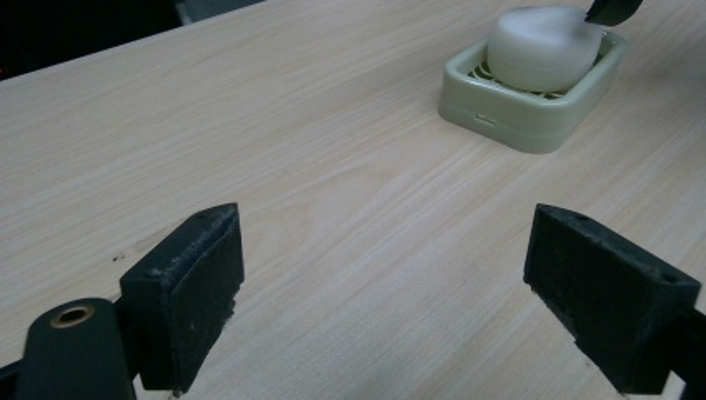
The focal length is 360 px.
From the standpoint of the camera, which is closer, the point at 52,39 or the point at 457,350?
the point at 457,350

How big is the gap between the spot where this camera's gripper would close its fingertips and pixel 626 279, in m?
0.063

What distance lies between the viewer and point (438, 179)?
0.716ft

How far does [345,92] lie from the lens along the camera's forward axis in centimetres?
29.4

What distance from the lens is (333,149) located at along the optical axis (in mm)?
245

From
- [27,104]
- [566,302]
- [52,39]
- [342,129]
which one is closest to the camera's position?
[566,302]

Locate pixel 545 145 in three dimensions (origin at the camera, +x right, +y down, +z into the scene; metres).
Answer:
(0.119, -0.034, 0.223)

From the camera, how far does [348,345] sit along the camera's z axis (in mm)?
155

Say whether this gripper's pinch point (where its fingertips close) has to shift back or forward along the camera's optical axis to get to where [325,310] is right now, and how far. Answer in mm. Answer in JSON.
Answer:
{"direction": "forward", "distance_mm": 52}

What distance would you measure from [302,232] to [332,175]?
4.6 cm

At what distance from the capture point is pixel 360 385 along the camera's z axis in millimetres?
143

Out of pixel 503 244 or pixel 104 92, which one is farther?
pixel 104 92

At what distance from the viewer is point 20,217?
22.2 cm

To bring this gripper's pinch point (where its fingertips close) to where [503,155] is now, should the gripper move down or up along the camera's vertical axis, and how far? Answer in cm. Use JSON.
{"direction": "up", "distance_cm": 3.6}

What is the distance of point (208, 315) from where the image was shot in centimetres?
7.8

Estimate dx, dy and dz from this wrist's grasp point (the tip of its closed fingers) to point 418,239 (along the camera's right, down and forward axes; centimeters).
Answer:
(2.5, 1.3, 7.6)

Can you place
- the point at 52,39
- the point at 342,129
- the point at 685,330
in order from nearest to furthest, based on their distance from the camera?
the point at 685,330 → the point at 342,129 → the point at 52,39

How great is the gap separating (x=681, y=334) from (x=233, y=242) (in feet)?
0.301

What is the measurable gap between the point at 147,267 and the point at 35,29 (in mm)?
791

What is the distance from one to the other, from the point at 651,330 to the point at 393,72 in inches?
11.08

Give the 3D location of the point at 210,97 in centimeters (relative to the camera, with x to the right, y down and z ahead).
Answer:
(-12.0, -8.7, 30.4)

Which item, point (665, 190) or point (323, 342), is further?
point (665, 190)

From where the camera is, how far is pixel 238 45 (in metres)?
0.371

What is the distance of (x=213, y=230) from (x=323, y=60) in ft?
0.945

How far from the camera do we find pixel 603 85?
0.801 ft

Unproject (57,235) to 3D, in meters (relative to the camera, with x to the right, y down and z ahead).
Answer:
(-0.173, 0.021, 0.210)

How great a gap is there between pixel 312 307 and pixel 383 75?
0.214 m
